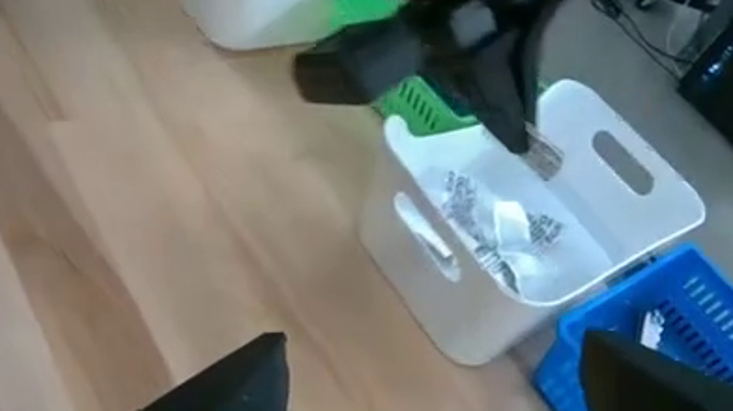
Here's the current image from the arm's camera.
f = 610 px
Query: How close are the fingertips to the blue bin at (718, 335), distance-wise (cm)? Answer in JSON.
Result: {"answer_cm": 35.6}
